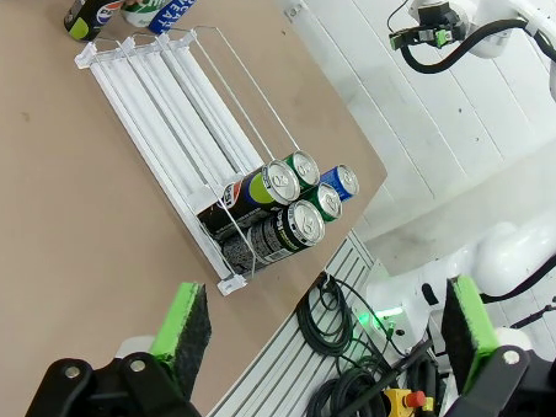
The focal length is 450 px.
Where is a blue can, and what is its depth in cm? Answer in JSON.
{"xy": [341, 176], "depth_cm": 63.6}
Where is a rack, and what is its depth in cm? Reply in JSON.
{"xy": [185, 132], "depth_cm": 64.7}
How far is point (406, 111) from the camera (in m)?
2.02
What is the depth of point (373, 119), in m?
2.12
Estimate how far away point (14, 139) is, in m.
0.45
